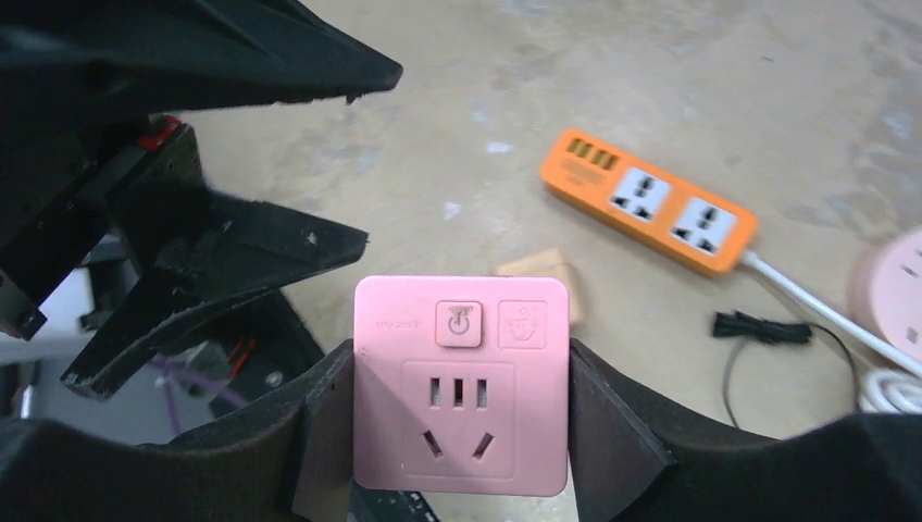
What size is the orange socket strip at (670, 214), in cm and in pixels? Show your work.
True span ≈ 15.8 cm
Endpoints: (550, 154), (743, 251)
Span in the image = sqrt((743 - 550)^2 + (251 - 154)^2) = 216 px
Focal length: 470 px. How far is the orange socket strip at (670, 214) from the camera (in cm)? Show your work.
Distance from the camera = focal length * true span / span in the image = 470 * 15.8 / 216 = 34.4 cm
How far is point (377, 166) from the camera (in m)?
0.47
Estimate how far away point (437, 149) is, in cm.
44.7
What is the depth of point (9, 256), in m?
0.14
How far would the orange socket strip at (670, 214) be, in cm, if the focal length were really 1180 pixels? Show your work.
Distance from the camera = focal length * true span / span in the image = 1180 * 15.8 / 216 = 86.3 cm
